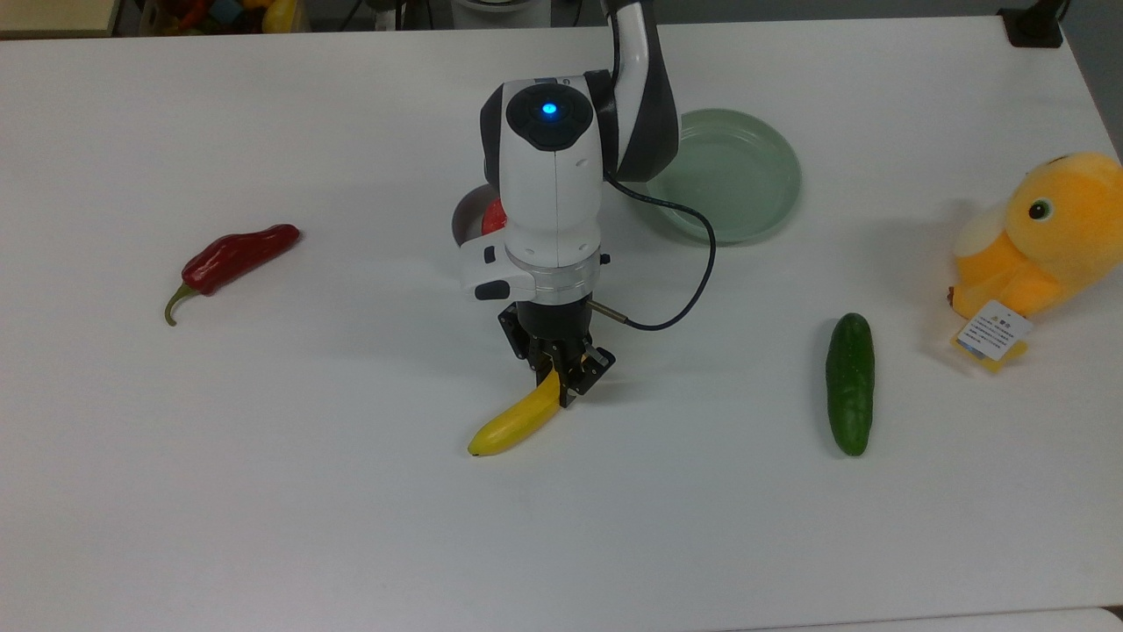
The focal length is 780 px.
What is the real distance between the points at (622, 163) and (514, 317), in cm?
20.5
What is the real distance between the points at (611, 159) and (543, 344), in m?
0.206
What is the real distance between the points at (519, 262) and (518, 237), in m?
0.025
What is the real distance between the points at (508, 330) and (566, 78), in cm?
26.7
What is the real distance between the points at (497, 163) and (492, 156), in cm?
0.8
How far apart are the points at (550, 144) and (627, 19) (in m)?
0.171
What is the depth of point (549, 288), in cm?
69.0
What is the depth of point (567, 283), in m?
0.688
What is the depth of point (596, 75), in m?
0.700
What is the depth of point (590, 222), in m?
0.661
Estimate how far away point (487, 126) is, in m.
0.681
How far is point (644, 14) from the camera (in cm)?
68.6
